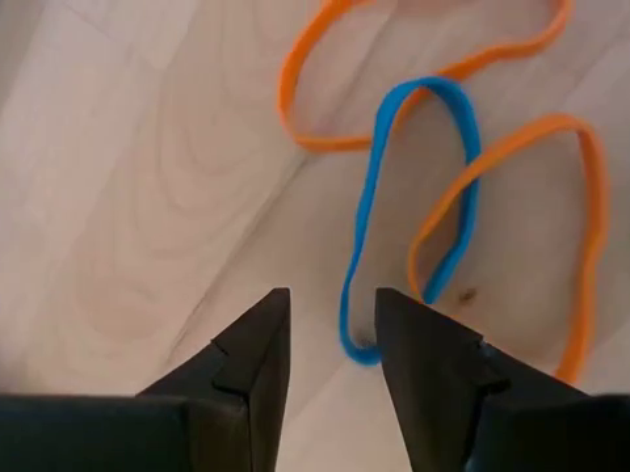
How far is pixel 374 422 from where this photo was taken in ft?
0.42

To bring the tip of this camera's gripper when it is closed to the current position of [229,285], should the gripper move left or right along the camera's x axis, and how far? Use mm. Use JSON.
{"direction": "left", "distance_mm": 32}

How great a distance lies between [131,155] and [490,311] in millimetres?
115

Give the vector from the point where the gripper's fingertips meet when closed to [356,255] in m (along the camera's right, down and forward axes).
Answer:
(0.006, -0.015, 0.010)

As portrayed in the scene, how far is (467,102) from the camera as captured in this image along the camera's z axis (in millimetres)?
106

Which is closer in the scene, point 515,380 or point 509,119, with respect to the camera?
point 515,380

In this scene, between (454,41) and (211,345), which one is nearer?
(211,345)

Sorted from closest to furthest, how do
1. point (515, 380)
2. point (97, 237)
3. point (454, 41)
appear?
point (515, 380) → point (454, 41) → point (97, 237)

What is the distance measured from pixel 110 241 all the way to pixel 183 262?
0.089ft

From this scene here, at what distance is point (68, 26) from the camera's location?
12.8 cm

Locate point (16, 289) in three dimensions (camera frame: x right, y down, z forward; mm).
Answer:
(-110, 20, 151)

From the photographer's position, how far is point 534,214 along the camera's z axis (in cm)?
10.8

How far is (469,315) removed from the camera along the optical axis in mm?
116

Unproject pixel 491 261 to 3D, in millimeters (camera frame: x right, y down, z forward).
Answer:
(46, 7, 113)

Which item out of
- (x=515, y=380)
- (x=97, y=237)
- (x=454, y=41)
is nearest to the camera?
(x=515, y=380)

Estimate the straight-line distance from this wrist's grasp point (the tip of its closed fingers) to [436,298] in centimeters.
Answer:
2.8

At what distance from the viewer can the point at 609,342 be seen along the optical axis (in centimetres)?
11.0

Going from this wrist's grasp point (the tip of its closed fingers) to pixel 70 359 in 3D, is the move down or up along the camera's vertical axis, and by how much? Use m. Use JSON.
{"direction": "down", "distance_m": 0.026}

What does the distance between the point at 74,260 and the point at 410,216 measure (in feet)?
0.37

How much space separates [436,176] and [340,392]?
0.07 m

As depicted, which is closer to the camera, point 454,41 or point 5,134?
point 454,41

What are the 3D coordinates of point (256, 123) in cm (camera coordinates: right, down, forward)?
(-1.7, -3.2, 12.0)

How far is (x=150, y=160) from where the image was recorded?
0.426 feet

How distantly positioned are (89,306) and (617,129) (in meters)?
0.16

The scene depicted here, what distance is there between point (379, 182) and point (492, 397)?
68mm

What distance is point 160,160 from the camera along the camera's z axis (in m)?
0.13

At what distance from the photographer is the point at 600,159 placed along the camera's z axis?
0.334 ft
